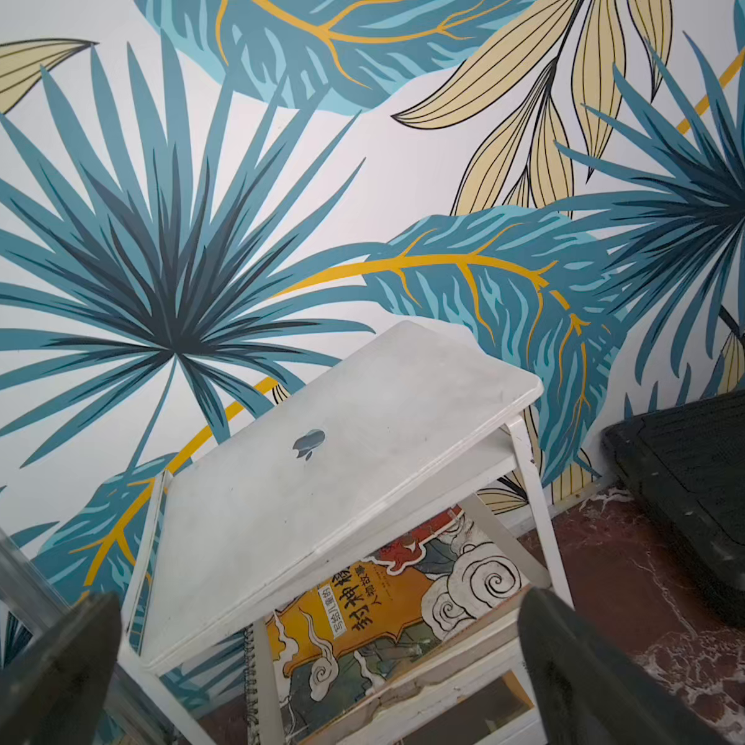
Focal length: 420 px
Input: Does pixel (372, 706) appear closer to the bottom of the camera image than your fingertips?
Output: yes
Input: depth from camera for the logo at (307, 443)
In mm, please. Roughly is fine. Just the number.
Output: 355
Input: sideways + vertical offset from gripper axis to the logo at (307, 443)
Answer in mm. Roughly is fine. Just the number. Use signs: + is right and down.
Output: (-8, 124)
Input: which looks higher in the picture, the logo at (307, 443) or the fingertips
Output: the logo at (307, 443)
